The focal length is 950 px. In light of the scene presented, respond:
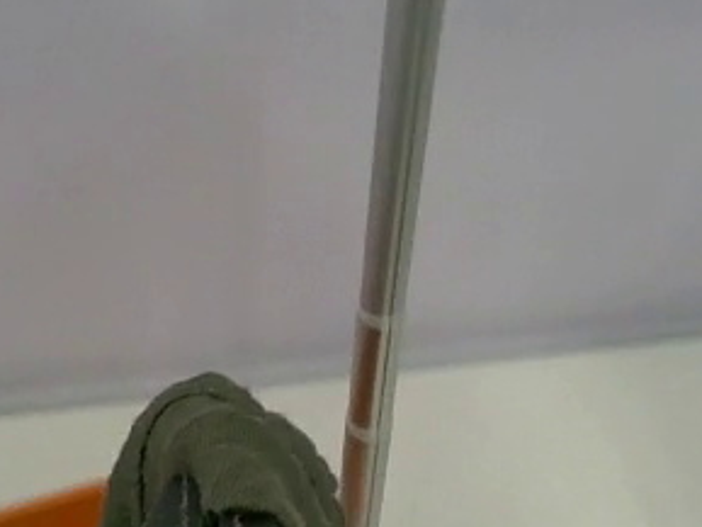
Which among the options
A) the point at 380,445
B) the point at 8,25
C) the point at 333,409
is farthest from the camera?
the point at 333,409

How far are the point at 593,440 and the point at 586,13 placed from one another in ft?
1.102

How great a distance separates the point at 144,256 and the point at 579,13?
375 mm

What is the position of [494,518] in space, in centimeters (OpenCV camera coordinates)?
(11.0, 19.8, 73.4)

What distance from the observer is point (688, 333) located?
919 millimetres

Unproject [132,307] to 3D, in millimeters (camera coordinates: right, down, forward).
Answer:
(-189, 38, 802)

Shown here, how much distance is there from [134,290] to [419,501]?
0.293 m

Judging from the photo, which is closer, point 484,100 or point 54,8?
point 54,8

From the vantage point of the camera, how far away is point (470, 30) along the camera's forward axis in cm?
71.7

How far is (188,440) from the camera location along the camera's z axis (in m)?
0.149

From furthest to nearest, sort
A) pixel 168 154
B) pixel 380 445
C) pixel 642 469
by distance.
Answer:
pixel 642 469 > pixel 168 154 > pixel 380 445

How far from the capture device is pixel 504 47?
0.730 metres

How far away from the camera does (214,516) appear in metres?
0.121

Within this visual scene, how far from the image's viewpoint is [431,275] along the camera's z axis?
842 mm

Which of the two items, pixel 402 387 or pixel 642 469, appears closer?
pixel 642 469

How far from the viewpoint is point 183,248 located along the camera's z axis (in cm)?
77.7

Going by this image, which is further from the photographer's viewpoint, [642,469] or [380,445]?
[642,469]

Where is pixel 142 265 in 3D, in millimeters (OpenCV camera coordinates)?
(-174, 2, 779)

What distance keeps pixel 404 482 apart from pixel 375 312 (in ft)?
1.246

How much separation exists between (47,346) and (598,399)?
48.4cm

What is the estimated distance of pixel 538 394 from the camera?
84.9 cm

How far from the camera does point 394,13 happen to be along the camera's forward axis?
345 mm

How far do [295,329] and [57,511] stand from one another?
0.352 metres
